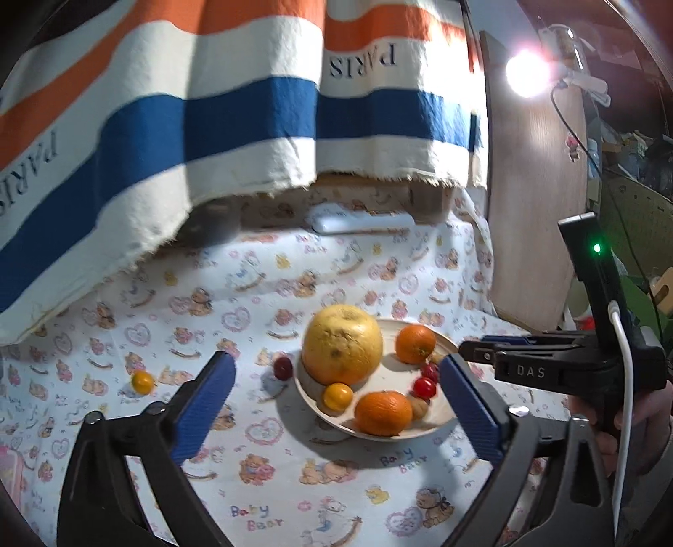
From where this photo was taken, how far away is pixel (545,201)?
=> 12.4 in
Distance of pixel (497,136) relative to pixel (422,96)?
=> 9.7 in
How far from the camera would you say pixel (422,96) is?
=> 9.3 in
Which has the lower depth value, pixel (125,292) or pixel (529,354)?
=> Pixel (529,354)
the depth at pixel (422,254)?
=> 15.8 in
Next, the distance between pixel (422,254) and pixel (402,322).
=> 4.8 in
